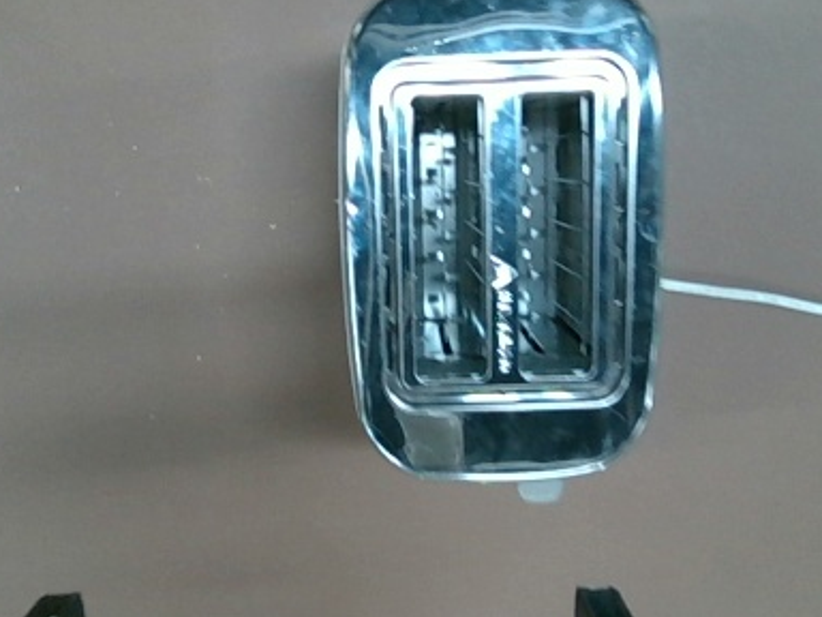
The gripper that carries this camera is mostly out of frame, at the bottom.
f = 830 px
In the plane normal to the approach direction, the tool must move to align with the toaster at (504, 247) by 7.0 cm to the right and 5.9 cm up.
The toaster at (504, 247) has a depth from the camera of 40.2 cm.
